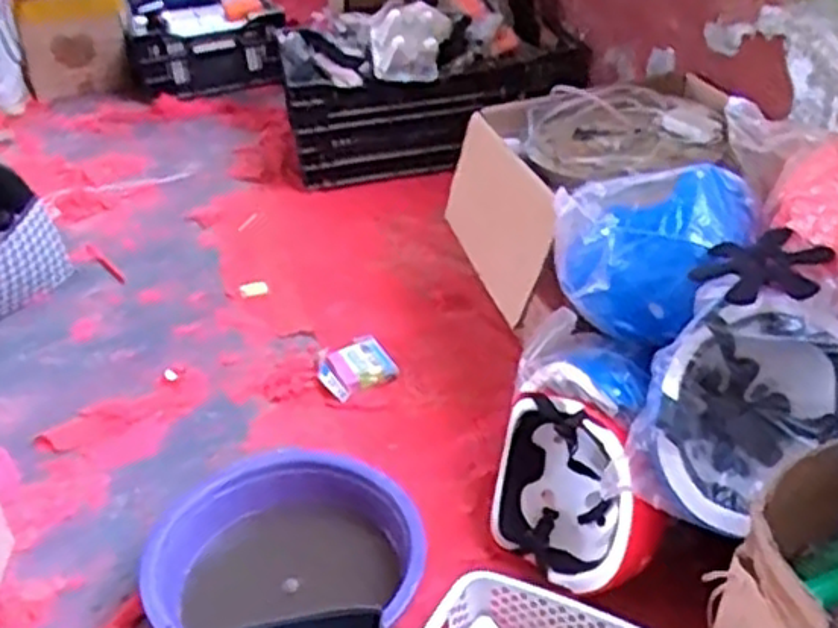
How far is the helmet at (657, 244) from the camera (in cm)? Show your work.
Edge pixels: (555, 234), (757, 234)
True size ~ 21.6 cm
Size in the image = 757 - 555 = 202 px
Focal length ~ 880 px
Distance from the camera = focal length * true size / size in the image = 880 * 21.6 / 202 = 94.1 cm
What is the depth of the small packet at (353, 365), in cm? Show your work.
Edge pixels: (320, 383), (386, 351)
True size ~ 11.1 cm
Size in the image = sqrt((386 - 320)**2 + (383 - 351)**2) = 73 px
Distance from the camera = focal length * true size / size in the image = 880 * 11.1 / 73 = 133.8 cm
